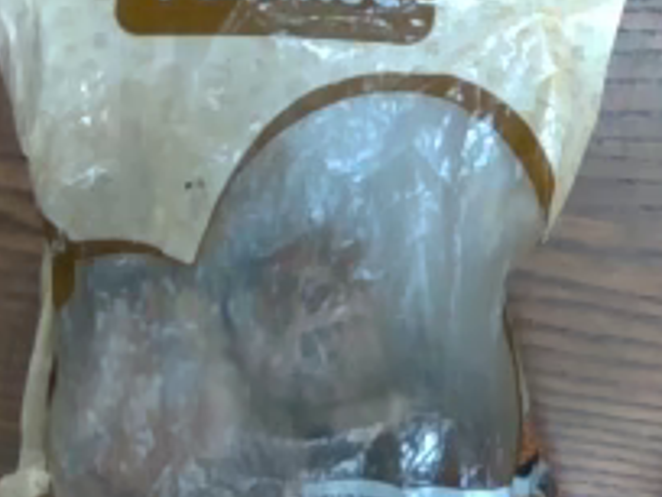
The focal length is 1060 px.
<question>Depth to the point at (595,89), please.</question>
<answer>Roughly 236 mm</answer>
<question>What's the z-distance of the point at (601,193) from the camera?</question>
<answer>Roughly 260 mm</answer>
<question>What's the z-distance of the point at (459,485) from the camera?</question>
<answer>Roughly 241 mm</answer>
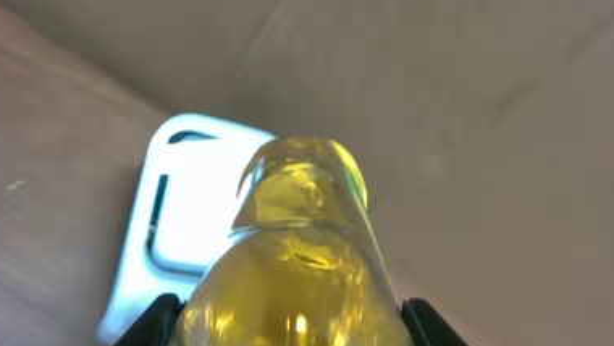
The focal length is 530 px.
<question>Depth to the point at (41,139), please.</question>
<answer>Roughly 356 mm</answer>
<question>What's the z-distance of the point at (585,135) from the camera?</question>
<answer>Roughly 298 mm</answer>
<question>What's the z-distance of the point at (92,139) from the camera?</question>
<answer>Roughly 372 mm</answer>
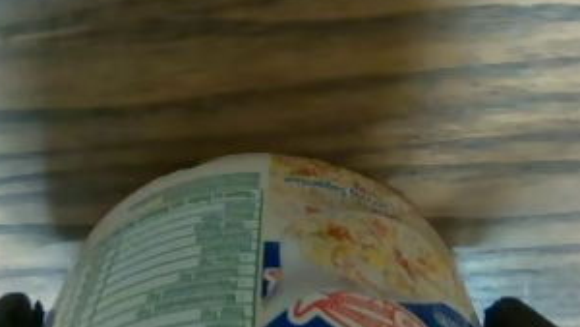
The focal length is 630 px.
<question>Depth to the point at (464,192), please.</question>
<answer>Roughly 105 mm</answer>
<question>What's the z-distance of the point at (381,281) from the camera?</question>
<answer>Roughly 82 mm</answer>
<question>What's the z-distance of the point at (22,88) from the camera?</question>
<answer>Roughly 95 mm</answer>
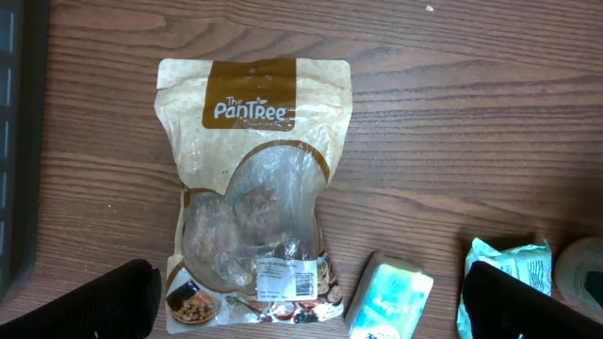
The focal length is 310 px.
<question>Depth to the point at (200,39), please.</question>
<answer>Roughly 251 mm</answer>
<question>What's the z-distance of the point at (558,280) from the camera?</question>
<answer>Roughly 280 mm</answer>
<question>What's the z-distance of the point at (440,310) from the camera?</question>
<answer>Roughly 284 mm</answer>
